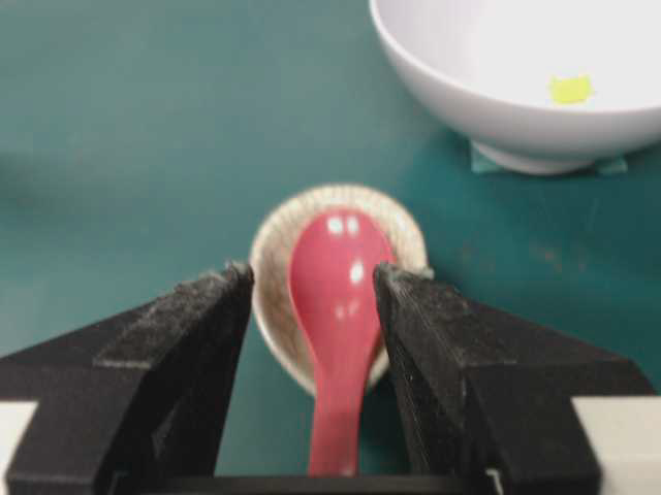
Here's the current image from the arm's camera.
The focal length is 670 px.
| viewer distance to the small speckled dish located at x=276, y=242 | 9.9 inches |
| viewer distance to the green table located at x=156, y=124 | 13.3 inches |
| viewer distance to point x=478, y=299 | 10.0 inches |
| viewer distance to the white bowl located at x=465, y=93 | 9.0 inches |
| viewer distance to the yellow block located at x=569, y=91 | 11.9 inches |
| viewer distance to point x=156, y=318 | 4.4 inches |
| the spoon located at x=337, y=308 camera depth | 9.3 inches |
